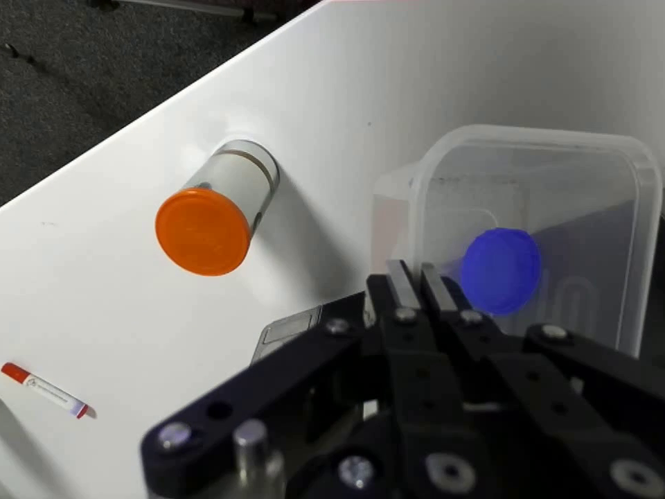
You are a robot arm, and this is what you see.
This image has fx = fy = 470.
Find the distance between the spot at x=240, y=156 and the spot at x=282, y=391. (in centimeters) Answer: 35.1 cm
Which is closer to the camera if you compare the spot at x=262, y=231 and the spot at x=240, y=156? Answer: the spot at x=240, y=156
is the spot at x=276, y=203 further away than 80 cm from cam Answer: no
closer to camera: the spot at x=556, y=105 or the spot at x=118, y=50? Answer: the spot at x=556, y=105
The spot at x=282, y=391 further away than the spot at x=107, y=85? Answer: no
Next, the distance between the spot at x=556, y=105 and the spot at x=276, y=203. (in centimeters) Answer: 27.0 cm
